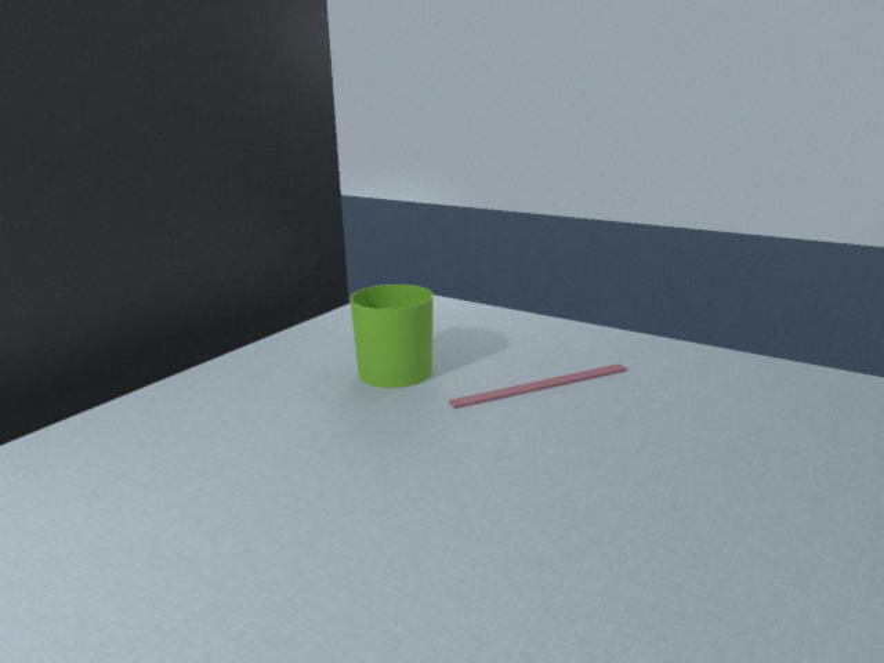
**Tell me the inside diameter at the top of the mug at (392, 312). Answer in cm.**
9.4

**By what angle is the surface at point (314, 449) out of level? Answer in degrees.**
0

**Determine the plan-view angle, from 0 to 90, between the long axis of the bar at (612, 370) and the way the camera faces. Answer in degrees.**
67

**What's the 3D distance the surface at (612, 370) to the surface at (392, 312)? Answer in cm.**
27.4

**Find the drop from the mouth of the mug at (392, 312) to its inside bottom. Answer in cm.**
9.4

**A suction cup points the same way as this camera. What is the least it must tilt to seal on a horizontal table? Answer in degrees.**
69

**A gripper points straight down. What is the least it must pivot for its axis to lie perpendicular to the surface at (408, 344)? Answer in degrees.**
88

